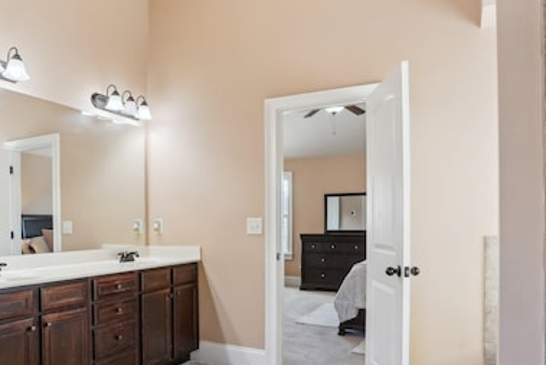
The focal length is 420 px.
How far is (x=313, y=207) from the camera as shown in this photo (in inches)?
306

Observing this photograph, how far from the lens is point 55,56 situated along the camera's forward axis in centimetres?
286

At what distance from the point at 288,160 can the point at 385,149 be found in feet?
17.7

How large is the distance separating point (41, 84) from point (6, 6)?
1.60 feet

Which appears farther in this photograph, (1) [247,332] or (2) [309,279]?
(2) [309,279]

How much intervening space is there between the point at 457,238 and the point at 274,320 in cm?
138

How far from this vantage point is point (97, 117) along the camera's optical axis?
10.5 feet

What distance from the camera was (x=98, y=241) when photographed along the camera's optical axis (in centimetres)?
312

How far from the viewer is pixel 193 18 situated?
3619mm

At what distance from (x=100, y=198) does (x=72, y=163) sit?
36 centimetres

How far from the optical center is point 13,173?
8.04 ft

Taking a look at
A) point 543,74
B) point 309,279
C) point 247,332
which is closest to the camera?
point 543,74

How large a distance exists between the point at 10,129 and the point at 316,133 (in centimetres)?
468

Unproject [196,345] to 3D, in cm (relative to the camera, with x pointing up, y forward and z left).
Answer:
(-136, 330, 64)

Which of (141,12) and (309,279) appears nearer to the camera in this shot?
(141,12)

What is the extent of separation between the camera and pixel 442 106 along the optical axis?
287 cm

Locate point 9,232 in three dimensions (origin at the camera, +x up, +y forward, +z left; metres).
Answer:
(-0.31, 2.40, 1.66)

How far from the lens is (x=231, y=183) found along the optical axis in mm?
3344

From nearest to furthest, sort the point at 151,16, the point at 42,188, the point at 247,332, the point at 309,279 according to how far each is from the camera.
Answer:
the point at 42,188 → the point at 247,332 → the point at 151,16 → the point at 309,279

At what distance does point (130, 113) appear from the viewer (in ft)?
11.3

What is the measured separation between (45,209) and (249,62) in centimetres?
190

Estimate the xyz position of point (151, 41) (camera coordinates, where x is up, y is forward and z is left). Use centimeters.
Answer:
(126, 375, 111)

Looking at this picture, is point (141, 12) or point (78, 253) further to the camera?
point (141, 12)
